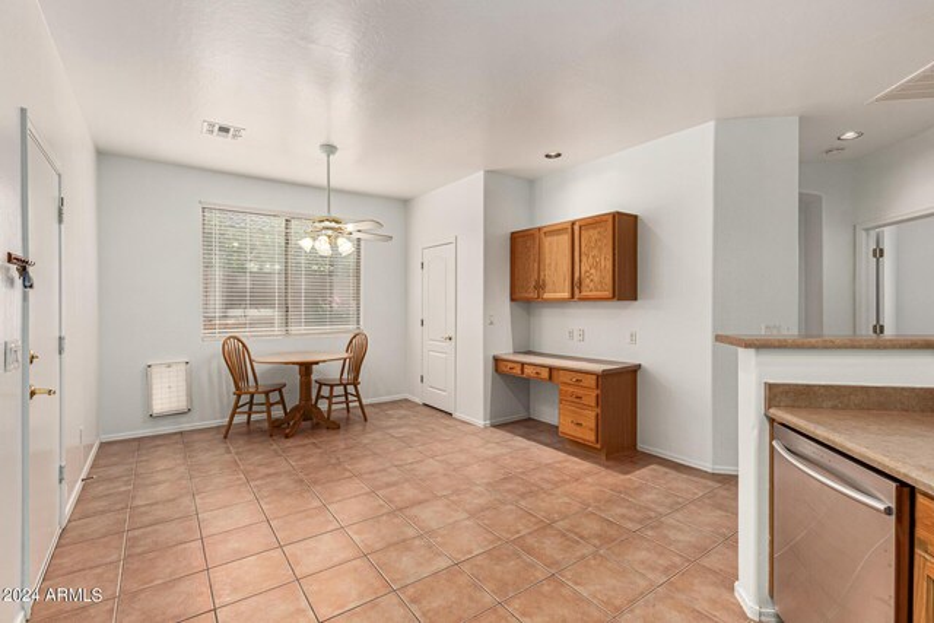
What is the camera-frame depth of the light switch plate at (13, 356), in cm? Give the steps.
Opposite edges: (12, 340), (11, 371)
Actual size parallel to the image plane ~ 12.3 cm
Size in pixels = sqrt((12 - 11)**2 + (371 - 340)**2) = 31 px
Focal length ~ 450 px
Depth = focal length * actual size / size in pixels = 450 * 12.3 / 31 = 178.5 cm
